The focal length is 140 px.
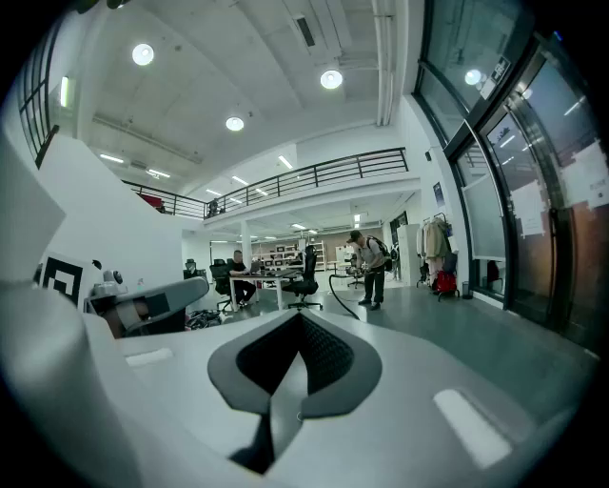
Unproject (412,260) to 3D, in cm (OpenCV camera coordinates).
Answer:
(277.3, 55.4, 312.3)

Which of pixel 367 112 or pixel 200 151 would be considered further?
pixel 200 151

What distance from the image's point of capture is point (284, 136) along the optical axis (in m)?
4.093

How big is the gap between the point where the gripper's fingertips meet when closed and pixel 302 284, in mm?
2318

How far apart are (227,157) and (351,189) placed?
4909 millimetres

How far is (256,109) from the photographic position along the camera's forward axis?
3.413 meters

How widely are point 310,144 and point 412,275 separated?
189.13 inches

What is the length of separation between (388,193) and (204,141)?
21.177 ft

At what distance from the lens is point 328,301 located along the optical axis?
278.5 centimetres

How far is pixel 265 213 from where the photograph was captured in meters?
4.188

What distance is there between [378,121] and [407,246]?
3.575 metres

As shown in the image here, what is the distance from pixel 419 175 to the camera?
2675mm

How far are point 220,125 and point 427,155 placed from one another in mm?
5932

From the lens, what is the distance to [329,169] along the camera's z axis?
379.2 centimetres

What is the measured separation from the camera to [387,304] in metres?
2.186

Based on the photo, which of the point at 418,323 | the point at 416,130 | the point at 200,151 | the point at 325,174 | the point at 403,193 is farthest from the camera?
the point at 200,151

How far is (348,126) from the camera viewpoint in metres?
3.480

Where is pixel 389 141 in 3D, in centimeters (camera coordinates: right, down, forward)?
(237.6, -269.5, 316.3)

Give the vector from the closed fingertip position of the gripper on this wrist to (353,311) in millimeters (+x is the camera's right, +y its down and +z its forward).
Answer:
(839, 1156, 2073)

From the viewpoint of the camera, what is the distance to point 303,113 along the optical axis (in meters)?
3.759

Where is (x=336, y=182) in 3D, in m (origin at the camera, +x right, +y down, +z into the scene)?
(0.885, -1.533, 3.689)

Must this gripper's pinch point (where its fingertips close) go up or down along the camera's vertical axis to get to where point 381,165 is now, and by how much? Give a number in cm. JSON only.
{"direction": "up", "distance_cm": 200.2}

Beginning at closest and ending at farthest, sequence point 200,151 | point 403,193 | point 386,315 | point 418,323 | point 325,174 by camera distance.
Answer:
point 418,323 → point 386,315 → point 403,193 → point 325,174 → point 200,151

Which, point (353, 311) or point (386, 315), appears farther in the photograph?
point (353, 311)

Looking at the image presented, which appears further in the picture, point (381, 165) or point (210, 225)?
point (210, 225)

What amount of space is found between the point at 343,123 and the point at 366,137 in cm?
80.1

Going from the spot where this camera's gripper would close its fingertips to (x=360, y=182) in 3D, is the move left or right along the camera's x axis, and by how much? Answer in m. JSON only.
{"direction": "right", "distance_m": 1.374}
